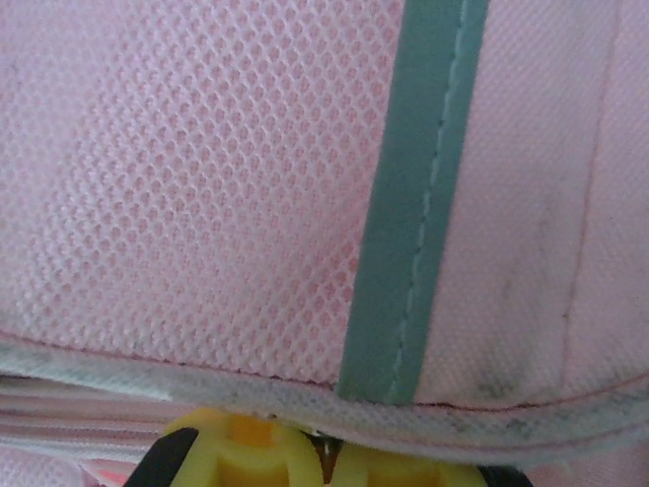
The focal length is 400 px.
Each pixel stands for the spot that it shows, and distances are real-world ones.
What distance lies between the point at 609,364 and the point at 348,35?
0.222ft

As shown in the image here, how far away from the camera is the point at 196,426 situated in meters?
0.07

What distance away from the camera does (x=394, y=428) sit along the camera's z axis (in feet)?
0.21

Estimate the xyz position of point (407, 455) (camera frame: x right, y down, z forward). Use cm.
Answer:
(1.4, 3.4, 6.3)

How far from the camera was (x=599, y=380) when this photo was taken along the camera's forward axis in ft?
0.21

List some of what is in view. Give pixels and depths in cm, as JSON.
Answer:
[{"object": "teal strip", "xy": [410, 203], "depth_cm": 6.2}]

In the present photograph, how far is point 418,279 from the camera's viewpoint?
6.3cm

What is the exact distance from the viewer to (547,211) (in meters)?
0.06

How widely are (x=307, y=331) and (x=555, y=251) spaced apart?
0.04 meters

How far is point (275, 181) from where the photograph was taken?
2.54 inches

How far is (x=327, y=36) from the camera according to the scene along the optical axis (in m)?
0.06

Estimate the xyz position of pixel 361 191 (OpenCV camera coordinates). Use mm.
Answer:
(6, -8, 63)

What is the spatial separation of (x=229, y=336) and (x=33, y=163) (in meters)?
0.04

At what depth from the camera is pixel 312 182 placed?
64mm
